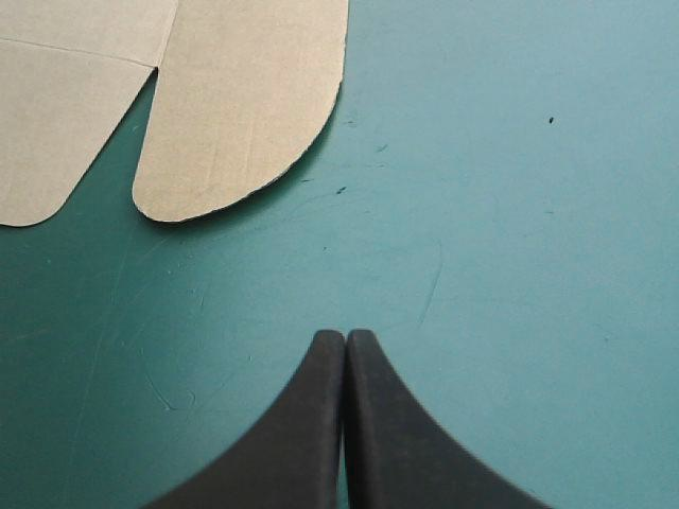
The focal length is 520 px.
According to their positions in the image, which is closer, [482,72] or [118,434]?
[118,434]

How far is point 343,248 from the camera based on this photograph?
0.798 ft

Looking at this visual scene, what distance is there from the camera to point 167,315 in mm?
227

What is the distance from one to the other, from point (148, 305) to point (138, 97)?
0.114m

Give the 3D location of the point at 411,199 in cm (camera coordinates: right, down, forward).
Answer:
(3.5, -1.5, 25.5)

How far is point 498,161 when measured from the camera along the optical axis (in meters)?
0.266

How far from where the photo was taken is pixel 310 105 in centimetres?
27.2

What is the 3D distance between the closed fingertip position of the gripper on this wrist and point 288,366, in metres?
0.103

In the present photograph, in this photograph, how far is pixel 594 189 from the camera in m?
0.261

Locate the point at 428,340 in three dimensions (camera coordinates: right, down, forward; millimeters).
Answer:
(39, 48, 228)

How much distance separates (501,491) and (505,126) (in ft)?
0.781

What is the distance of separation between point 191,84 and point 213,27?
0.041m

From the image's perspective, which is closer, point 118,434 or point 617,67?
point 118,434

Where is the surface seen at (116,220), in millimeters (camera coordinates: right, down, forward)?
(-103, -5, 244)

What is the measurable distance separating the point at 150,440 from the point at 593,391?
18.1 cm

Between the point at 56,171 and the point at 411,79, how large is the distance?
18.5cm

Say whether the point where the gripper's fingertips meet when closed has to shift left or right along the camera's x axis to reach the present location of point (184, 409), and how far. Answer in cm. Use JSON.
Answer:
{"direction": "left", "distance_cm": 6.3}

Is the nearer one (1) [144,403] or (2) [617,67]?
(1) [144,403]

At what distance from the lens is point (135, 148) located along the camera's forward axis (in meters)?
0.260

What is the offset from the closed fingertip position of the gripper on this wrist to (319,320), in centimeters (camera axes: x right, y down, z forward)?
(-0.9, 0.8, 10.7)

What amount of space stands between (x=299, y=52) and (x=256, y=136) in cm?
5.9

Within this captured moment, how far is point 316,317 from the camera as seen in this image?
9.03 inches

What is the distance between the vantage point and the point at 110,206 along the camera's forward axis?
0.809 ft

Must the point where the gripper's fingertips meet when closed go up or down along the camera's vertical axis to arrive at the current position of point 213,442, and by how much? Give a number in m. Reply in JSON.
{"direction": "down", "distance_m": 0.051}

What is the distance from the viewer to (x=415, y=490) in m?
0.062
